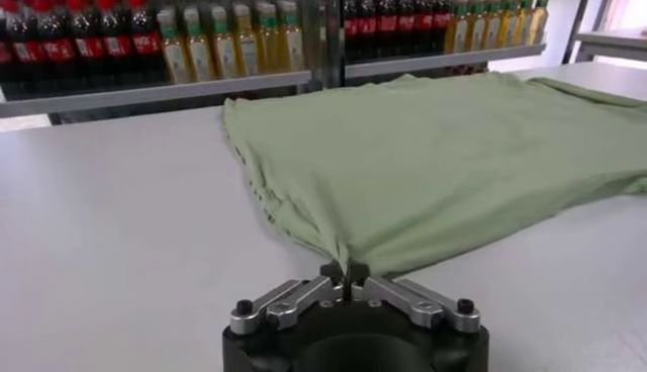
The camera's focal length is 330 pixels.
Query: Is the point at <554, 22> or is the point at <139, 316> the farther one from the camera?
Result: the point at <554, 22>
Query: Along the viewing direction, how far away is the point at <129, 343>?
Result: 19.4 centimeters
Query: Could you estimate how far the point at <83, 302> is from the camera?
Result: 21.9 centimeters
